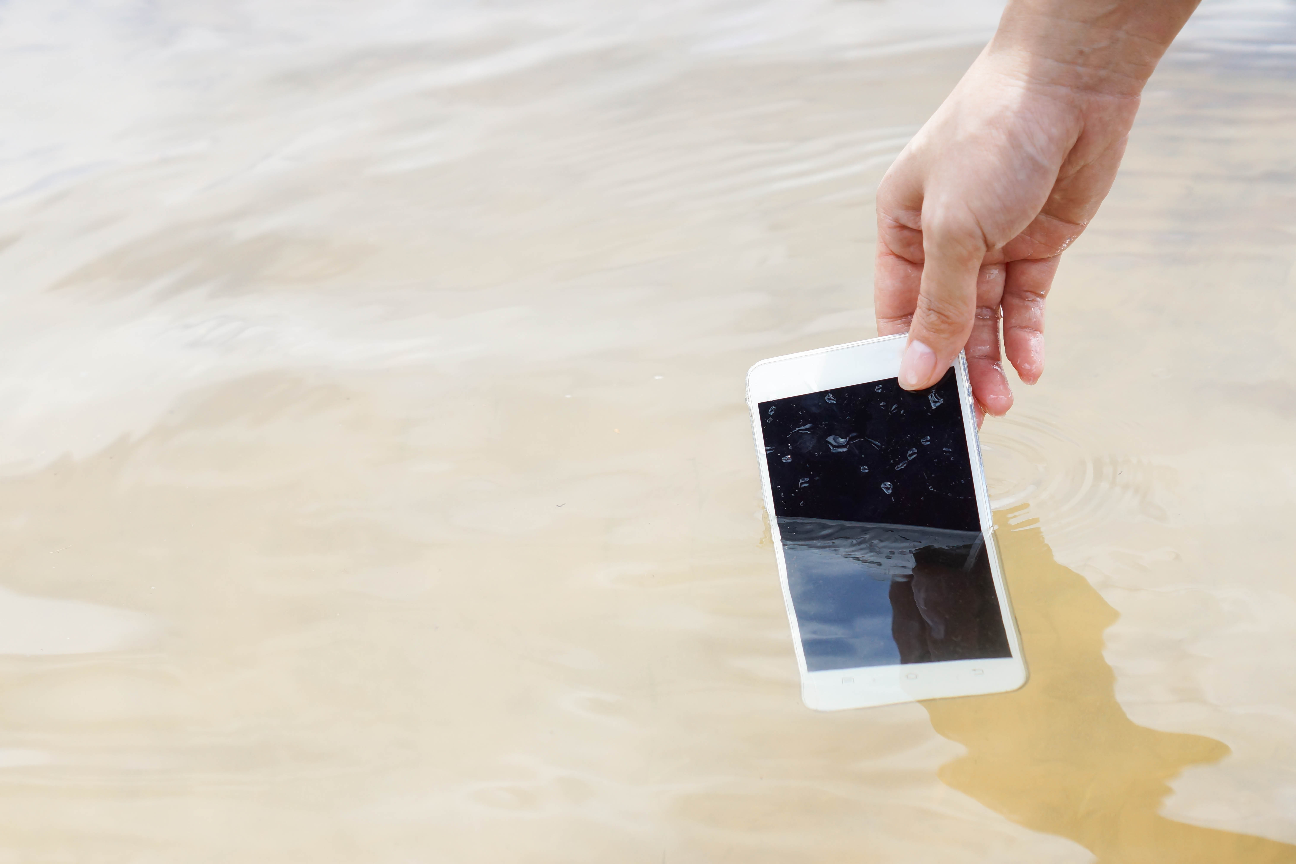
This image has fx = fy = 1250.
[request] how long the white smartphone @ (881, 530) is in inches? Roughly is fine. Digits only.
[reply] 5
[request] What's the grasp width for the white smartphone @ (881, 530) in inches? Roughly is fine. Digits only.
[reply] 3
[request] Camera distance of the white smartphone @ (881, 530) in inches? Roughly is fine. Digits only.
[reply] 18
